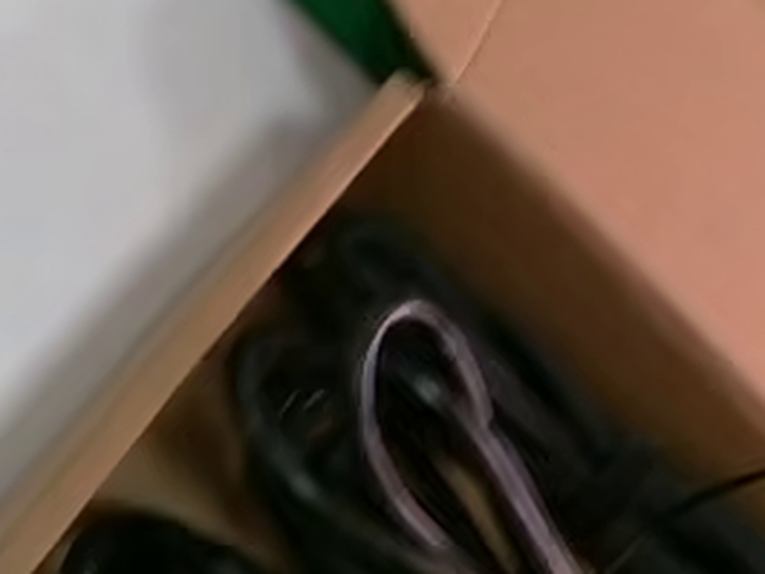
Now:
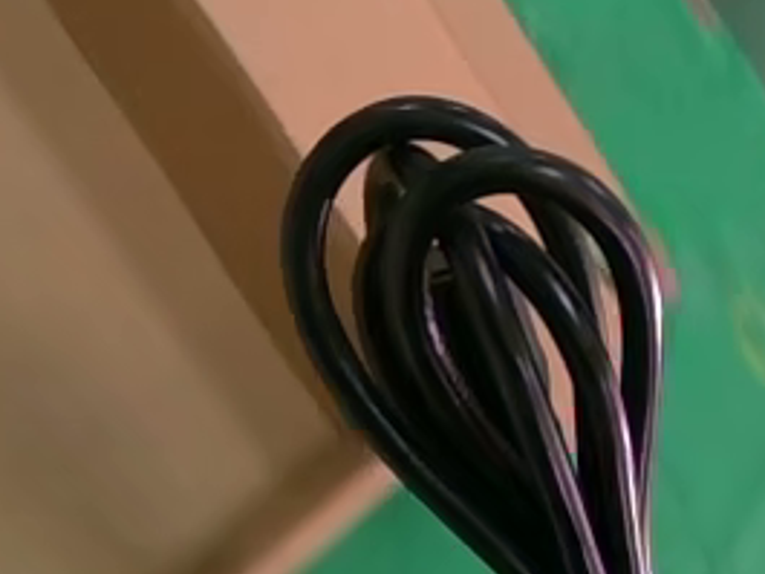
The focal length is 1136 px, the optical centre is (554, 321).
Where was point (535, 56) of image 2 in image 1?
out of view
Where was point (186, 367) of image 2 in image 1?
out of view
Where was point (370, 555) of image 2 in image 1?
out of view
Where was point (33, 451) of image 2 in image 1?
out of view
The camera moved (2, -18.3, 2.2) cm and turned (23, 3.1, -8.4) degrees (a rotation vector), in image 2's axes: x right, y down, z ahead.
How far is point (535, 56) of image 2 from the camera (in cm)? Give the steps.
In image 1: out of view, so can't triangulate
Estimated depth ~ 54.6 cm
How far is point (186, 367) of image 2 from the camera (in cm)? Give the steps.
In image 1: out of view, so can't triangulate
Estimated depth ~ 36.0 cm
